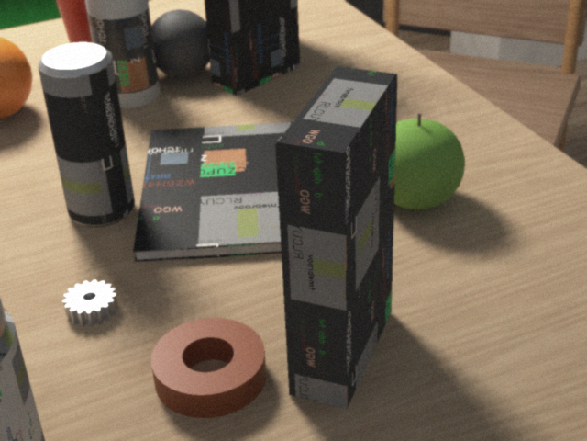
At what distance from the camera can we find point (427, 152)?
700 mm

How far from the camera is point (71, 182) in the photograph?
71.5cm

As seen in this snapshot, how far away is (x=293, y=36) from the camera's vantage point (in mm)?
940

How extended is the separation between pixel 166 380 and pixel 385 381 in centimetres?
13.4

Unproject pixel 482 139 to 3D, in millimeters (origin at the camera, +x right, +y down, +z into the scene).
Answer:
(165, -71, 830)

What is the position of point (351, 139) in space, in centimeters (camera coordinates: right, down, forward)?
(2.9, -4.1, 48.0)

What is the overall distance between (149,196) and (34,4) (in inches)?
70.13

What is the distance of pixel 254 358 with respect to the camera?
57.9 centimetres

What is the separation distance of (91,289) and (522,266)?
303 millimetres

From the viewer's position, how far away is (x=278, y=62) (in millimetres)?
939

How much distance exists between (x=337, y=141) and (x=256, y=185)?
289 millimetres

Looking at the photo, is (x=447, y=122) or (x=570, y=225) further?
(x=447, y=122)

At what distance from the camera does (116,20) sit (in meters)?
0.856

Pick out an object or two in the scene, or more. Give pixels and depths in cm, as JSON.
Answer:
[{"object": "can", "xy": [87, 133], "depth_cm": 68.9}, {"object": "book", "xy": [210, 193], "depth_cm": 75.5}]

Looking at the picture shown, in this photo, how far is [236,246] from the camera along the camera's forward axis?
2.289 feet

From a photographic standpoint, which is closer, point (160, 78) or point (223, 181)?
point (223, 181)

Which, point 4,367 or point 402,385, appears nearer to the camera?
point 4,367

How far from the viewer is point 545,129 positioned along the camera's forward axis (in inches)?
69.52
